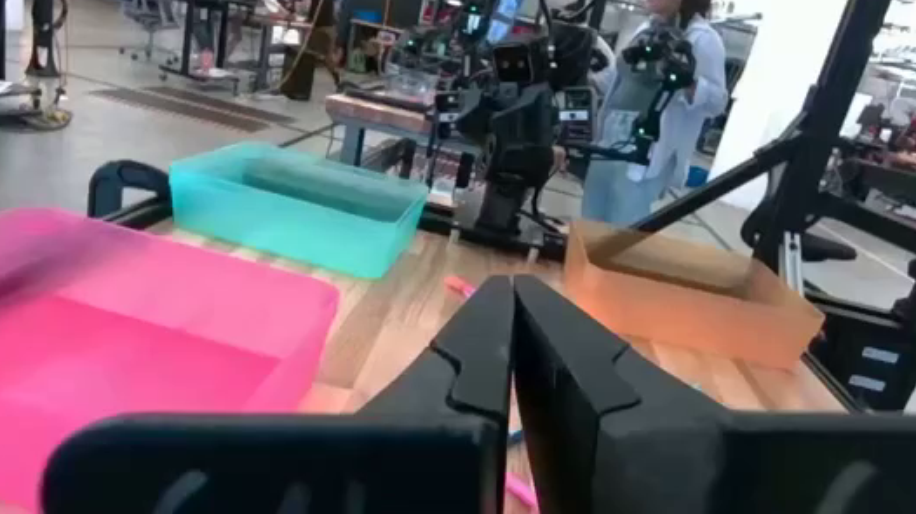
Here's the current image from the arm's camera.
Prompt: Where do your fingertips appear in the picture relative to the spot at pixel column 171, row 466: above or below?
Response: above

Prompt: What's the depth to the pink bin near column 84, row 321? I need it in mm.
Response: 413

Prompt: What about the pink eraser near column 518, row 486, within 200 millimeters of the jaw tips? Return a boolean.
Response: false

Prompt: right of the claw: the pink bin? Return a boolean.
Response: false

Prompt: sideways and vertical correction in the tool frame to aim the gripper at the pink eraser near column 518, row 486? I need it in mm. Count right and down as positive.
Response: (20, 229)

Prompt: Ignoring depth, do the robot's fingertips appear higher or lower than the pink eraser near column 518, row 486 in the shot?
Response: higher

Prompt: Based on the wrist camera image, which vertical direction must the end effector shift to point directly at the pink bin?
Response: down

